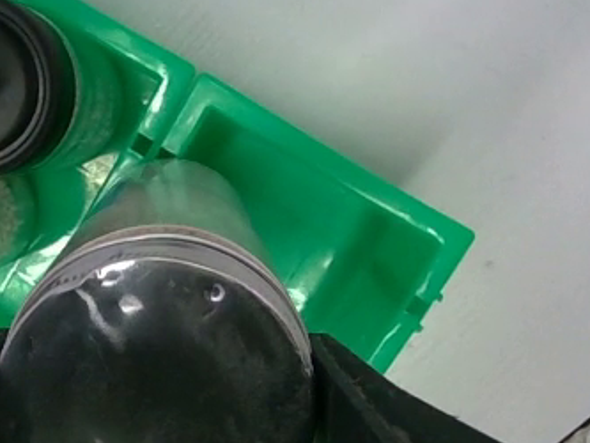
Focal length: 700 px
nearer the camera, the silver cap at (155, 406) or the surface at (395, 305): The silver cap at (155, 406)
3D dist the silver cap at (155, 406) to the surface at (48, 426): 0.8 inches
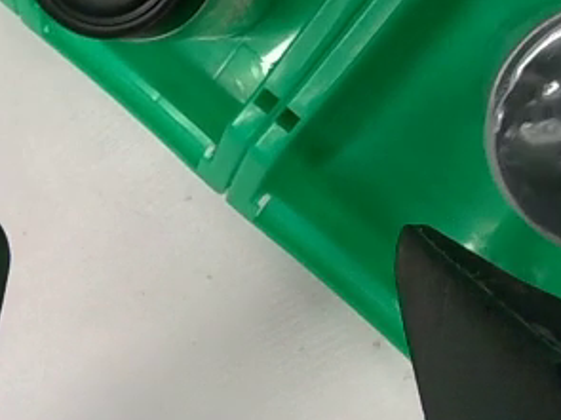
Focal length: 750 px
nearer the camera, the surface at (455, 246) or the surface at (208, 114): The surface at (455, 246)
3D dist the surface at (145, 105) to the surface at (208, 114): 1.0 inches
